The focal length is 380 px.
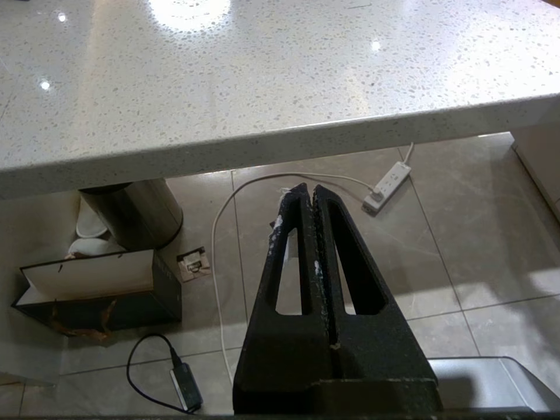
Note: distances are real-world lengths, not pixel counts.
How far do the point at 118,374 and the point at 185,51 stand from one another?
92.0cm

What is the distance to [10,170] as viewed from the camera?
0.29m

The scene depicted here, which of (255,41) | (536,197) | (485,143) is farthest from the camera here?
(485,143)

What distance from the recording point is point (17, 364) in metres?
0.83

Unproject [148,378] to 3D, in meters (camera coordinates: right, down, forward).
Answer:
(-0.342, 0.438, 0.979)

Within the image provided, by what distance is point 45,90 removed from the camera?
1.075 ft

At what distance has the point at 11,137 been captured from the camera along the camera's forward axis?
301mm

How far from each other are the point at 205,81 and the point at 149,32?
0.09 m

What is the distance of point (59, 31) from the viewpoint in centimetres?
36.9

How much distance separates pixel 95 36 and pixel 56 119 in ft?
0.35

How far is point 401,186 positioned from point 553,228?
471 millimetres

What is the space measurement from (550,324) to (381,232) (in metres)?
0.51

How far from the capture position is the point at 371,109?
31.2 centimetres

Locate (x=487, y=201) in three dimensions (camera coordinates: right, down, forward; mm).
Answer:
(675, -29, 1248)

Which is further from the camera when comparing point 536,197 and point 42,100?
point 536,197

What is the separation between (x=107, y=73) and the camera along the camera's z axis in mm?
338

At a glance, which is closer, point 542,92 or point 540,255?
point 542,92

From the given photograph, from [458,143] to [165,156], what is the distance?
1.33m

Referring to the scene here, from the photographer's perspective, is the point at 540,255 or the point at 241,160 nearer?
the point at 241,160

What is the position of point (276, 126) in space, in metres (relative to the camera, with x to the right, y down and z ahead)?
(-0.003, -0.066, 0.303)

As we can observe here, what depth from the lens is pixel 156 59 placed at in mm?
347

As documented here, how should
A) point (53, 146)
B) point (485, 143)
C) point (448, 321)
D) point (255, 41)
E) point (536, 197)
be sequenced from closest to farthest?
point (53, 146), point (255, 41), point (448, 321), point (536, 197), point (485, 143)

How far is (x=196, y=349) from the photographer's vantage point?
1017mm
